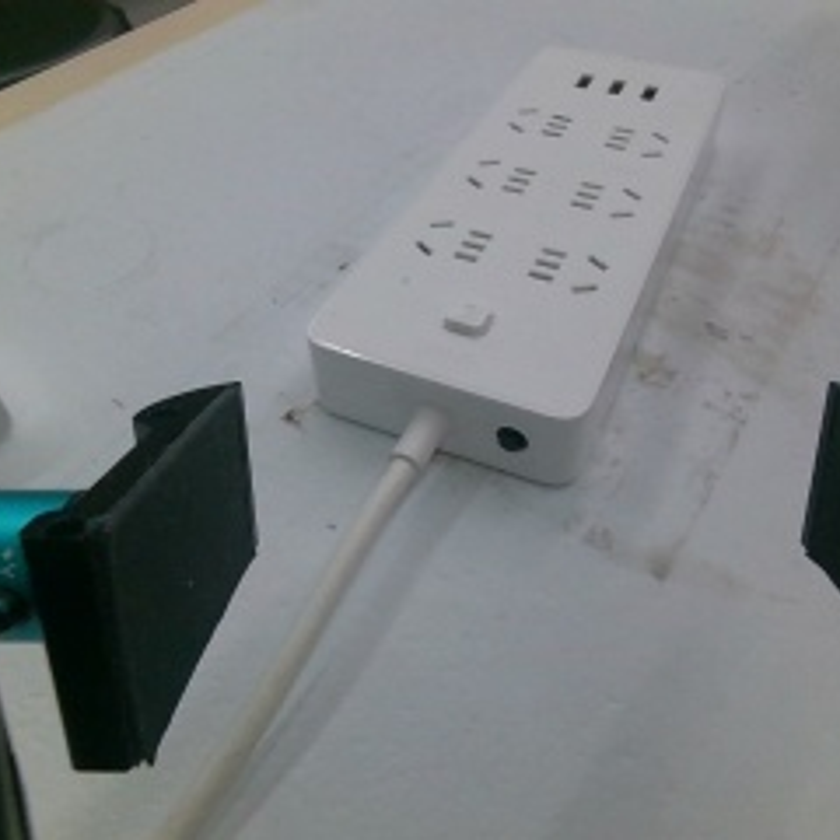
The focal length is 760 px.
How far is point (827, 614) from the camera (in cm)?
19.2
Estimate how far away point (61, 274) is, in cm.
28.9
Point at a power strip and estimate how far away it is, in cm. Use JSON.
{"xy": [481, 323], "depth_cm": 22.0}
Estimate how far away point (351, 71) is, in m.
0.40
